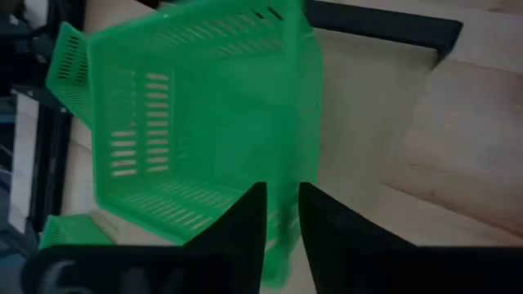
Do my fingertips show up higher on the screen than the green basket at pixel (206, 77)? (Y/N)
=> N
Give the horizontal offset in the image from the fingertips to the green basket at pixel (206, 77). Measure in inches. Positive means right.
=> -2.1
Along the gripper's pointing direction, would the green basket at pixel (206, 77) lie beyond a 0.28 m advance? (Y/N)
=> N
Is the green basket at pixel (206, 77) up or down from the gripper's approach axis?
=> up
